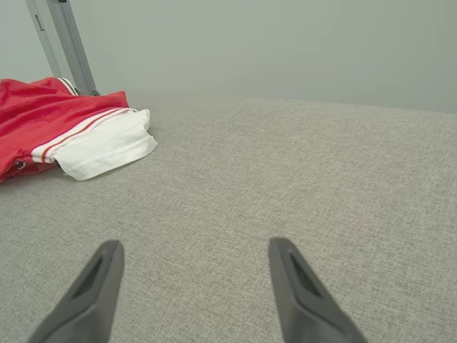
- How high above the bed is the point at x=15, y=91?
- 68mm.
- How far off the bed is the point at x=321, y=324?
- 109mm.
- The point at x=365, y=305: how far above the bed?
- 0mm.
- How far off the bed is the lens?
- 182mm.
